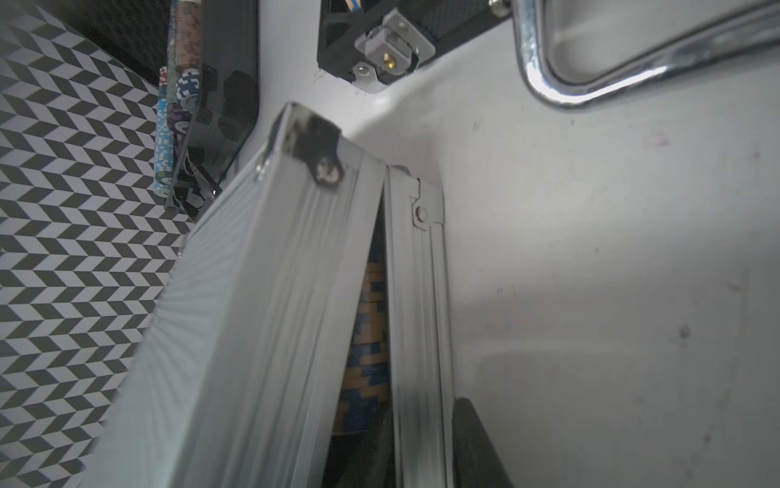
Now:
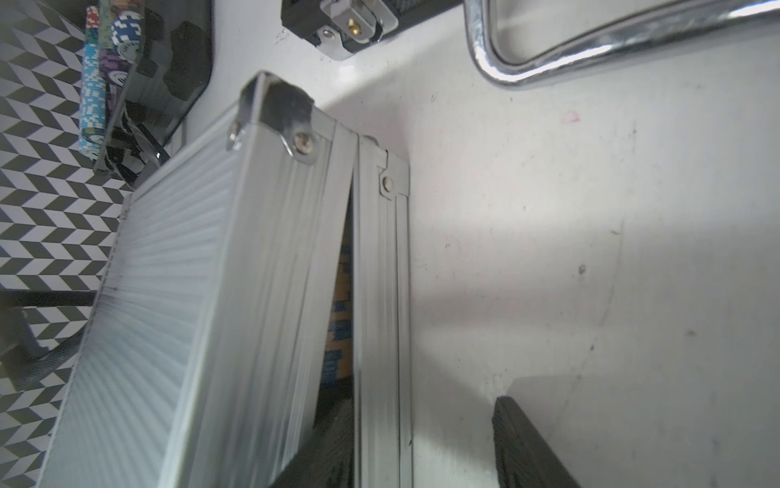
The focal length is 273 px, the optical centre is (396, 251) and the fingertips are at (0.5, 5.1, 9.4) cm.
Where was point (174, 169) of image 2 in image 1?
[221, 202]
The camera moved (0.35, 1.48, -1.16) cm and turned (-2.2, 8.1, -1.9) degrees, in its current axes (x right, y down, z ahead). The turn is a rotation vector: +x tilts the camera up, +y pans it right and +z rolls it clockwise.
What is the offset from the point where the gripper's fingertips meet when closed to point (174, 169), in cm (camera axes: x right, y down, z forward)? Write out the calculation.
Match in image 1: (221, 202)
Lens distortion: small, but non-square pixels can throw off triangulation
Depth by eye: about 13.5 cm
Right of the camera: about -11.0 cm
Down from the camera: about -3.8 cm
From the fingertips = (right, down, depth) - fingertips = (-11.0, -3.8, 13.5) - (0.5, 5.1, 9.4) = (-11.5, -8.9, 4.1) cm
Between the fingers? no
